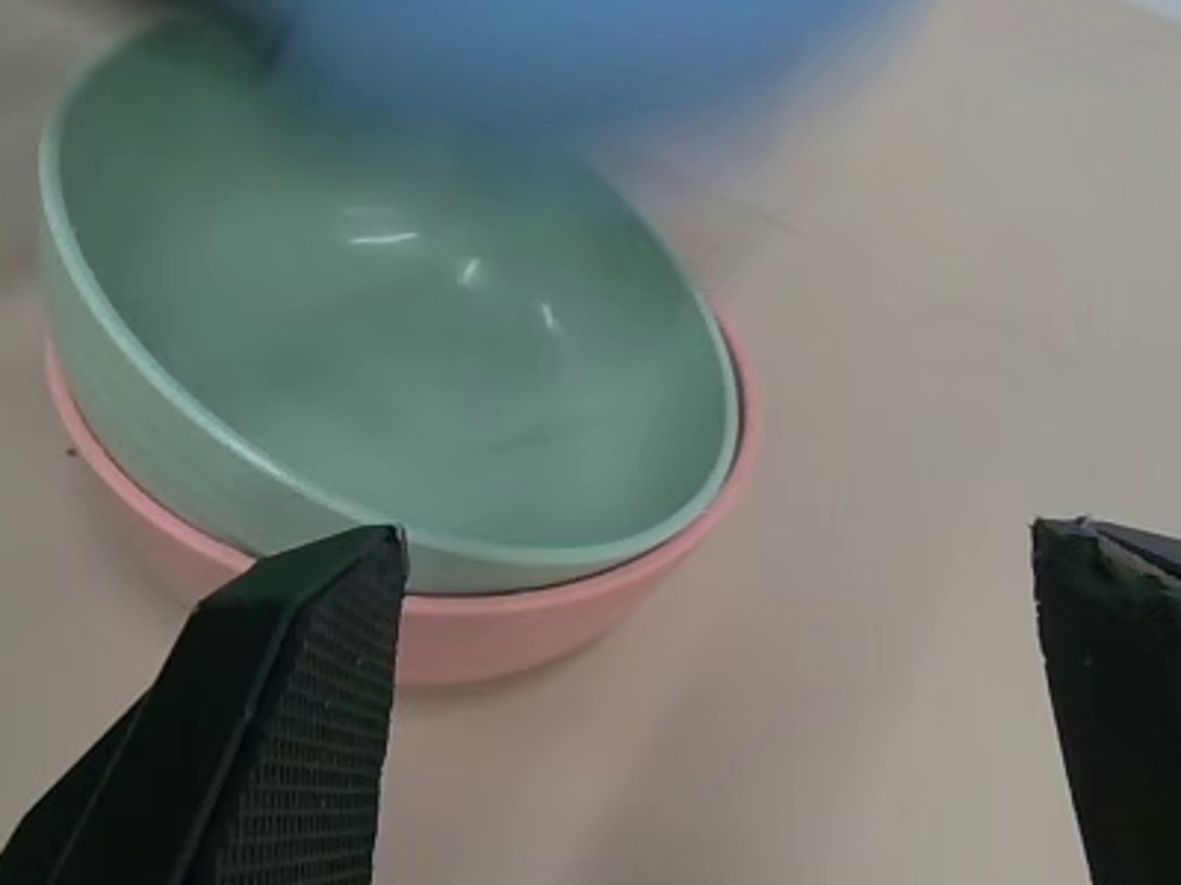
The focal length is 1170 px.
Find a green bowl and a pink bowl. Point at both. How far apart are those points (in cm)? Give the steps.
Green bowl: pixel (391, 346), depth ~ 26.4 cm
Pink bowl: pixel (479, 626), depth ~ 18.2 cm
Difference in the image plane ~ 5.8 cm
Depth difference = 26.4 - 18.2 = 8.2 cm
Straight-line distance = sqrt(difference in the image plane**2 + depth difference**2) = sqrt(5.8**2 + 8.2**2) = 10.0 cm
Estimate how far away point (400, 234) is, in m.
0.271
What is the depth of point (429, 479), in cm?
24.9
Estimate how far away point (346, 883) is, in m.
0.083
